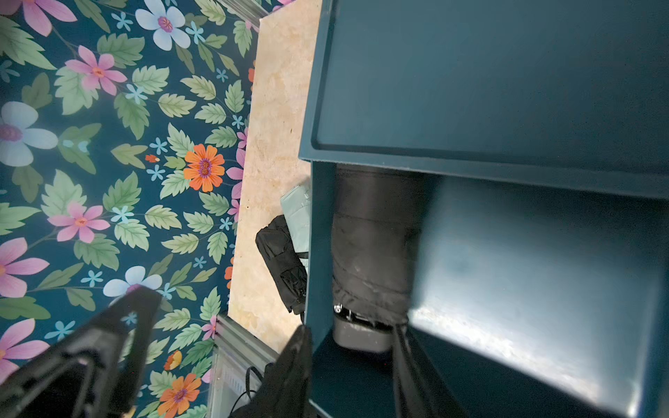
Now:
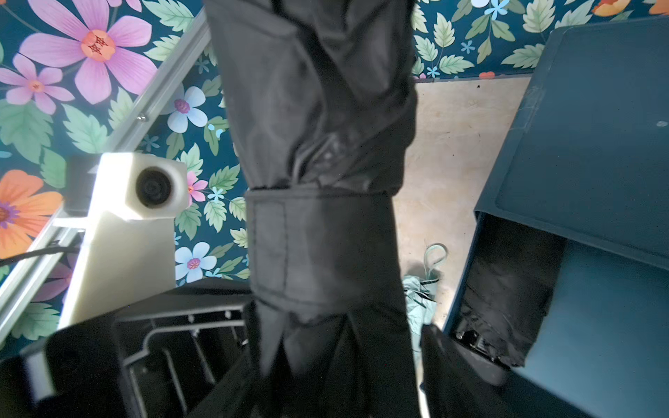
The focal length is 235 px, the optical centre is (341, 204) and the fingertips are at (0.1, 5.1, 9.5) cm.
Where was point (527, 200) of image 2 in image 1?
[343, 126]
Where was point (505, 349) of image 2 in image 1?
[375, 314]
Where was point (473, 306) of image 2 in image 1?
[335, 276]
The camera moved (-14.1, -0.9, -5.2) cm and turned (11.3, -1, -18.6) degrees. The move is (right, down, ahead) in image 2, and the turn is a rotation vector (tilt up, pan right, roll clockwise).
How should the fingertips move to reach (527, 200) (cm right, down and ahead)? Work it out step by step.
Same point in image 1: (343, 126)
Lens distortion: small
With the camera's turn undone = (343, 126) rotated by (-11.3, 1, 18.6) degrees = (363, 179)
Shift in x = 363 - 527 = -164 px
Pixels from centre = 363 - 341 = 22 px
Depth = (focal length × move right - pixels from centre × move ahead) / shift = (235 × (-14.1) - 22 × (-5.2)) / (-164) = (-3313.5 - (-114.4)) / (-164) = -3199.1 / (-164) = 19.5 cm
Right of the camera = (x - centre x) × depth / focal length = (527 - 341) × 19.5 / 235 = 15.4 cm
Down from the camera = (y - centre y) × depth / focal length = (200 - 204) × 19.5 / 235 = -0.3 cm
Offset = (right, down, depth) - fingertips = (15.4, -0.3, 19.5) - (0.1, 5.1, 9.5) = (15.3, -5.4, 10.0) cm
Is that point where the fingertips would close? no
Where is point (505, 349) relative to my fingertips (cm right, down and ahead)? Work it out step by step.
Same point in image 1: (375, 314)
Lens distortion: small
With the camera's turn undone = (375, 314) rotated by (-11.3, 1, 18.6) degrees = (334, 383)
Shift in x = 334 - 505 = -171 px
Pixels from centre = 334 - 341 = -7 px
Depth = (focal length × move right - pixels from centre × move ahead) / shift = (235 × (-14.1) - (-7) × (-5.2)) / (-171) = (-3313.5 - 36.4) / (-171) = -3349.9 / (-171) = 19.6 cm
Right of the camera ≈ 13.6 cm
Down from the camera ≈ 11.3 cm
Offset = (right, down, depth) - fingertips = (13.6, 11.3, 19.6) - (0.1, 5.1, 9.5) = (13.5, 6.2, 10.1) cm
Is that point where the fingertips would close? no
